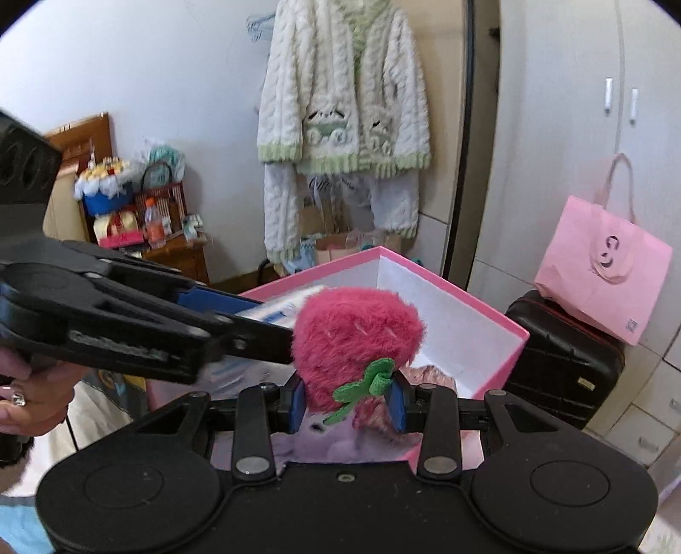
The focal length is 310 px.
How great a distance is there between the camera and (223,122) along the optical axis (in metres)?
1.145

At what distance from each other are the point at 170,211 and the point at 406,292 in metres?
1.022

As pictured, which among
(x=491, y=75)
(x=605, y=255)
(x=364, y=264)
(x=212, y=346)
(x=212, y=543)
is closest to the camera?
(x=212, y=543)

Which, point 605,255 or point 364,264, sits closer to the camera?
point 364,264

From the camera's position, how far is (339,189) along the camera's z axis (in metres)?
1.418

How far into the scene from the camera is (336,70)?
0.707 metres

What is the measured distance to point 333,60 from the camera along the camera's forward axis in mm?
691

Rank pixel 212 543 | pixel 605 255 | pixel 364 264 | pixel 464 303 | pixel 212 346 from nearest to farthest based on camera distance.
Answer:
pixel 212 543 → pixel 212 346 → pixel 464 303 → pixel 364 264 → pixel 605 255

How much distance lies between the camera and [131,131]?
92.9 centimetres

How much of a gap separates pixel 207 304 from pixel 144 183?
116.0 cm

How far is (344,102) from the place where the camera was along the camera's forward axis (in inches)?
29.91

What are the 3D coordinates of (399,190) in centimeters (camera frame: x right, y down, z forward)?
(19.9, -40.1, 108.4)

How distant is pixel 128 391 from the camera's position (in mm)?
753

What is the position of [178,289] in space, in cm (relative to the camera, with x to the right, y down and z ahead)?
(-9.9, -0.7, 17.1)

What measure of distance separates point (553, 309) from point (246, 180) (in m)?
1.333

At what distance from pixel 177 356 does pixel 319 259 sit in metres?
1.013

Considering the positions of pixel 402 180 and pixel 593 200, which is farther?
pixel 402 180

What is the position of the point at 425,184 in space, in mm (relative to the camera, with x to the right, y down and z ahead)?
(300, -435, 1091)

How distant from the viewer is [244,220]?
57.49 inches

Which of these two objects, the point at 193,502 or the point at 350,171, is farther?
the point at 350,171

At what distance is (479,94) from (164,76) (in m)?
1.198

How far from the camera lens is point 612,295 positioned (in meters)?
0.526

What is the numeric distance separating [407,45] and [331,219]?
0.918 meters
